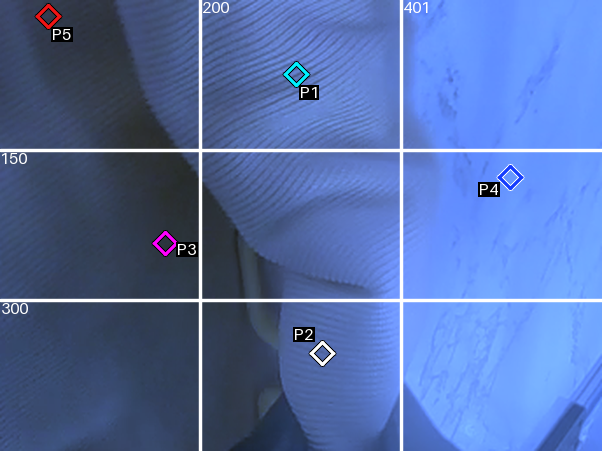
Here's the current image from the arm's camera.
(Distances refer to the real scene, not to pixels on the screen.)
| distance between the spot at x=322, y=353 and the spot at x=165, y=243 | 2 in. |
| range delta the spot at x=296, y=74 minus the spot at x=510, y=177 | -7 in. |
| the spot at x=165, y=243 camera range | 5 in. |
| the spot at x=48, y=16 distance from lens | 4 in. |
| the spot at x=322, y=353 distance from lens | 4 in. |
